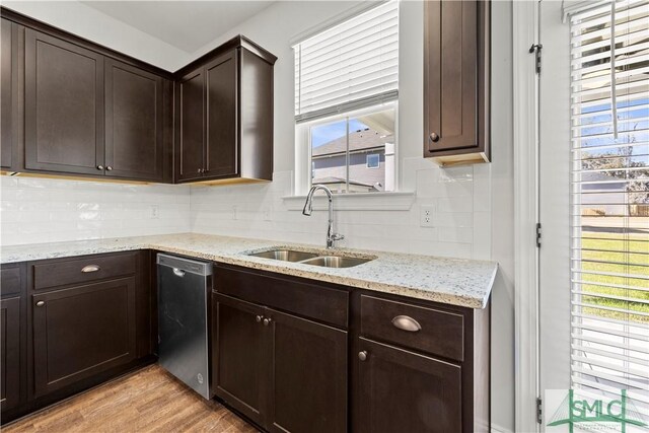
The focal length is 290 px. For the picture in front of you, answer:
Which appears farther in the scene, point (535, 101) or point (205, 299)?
point (205, 299)

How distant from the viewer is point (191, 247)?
75.1 inches

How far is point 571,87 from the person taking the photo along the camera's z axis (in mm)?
1245

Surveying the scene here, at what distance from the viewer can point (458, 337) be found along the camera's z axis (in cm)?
92

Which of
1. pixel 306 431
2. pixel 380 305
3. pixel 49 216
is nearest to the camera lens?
pixel 380 305

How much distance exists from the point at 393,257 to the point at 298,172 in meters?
1.03

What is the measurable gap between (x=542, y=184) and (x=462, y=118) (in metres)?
0.49

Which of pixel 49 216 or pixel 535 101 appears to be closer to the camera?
pixel 535 101

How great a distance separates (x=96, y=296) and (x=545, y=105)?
9.24 feet

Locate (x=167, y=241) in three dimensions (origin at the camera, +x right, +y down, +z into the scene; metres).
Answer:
(-1.23, 0.20, 2.25)

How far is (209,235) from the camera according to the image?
2.78 m

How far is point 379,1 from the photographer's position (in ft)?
5.73

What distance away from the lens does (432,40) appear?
1295mm

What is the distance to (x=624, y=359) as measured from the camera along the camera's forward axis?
1.12 m

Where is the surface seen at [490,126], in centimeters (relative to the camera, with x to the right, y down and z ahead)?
(82, -45, 142)

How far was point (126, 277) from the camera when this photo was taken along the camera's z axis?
6.77ft

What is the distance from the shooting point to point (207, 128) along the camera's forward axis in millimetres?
2312

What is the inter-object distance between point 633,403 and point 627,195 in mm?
809

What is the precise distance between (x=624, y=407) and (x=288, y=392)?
4.51 ft

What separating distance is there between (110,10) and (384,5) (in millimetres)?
2329

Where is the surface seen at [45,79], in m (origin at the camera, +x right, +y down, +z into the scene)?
(-1.86, -0.91, 1.90)

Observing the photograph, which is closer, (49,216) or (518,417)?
(518,417)

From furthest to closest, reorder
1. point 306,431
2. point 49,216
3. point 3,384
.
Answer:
point 49,216, point 3,384, point 306,431
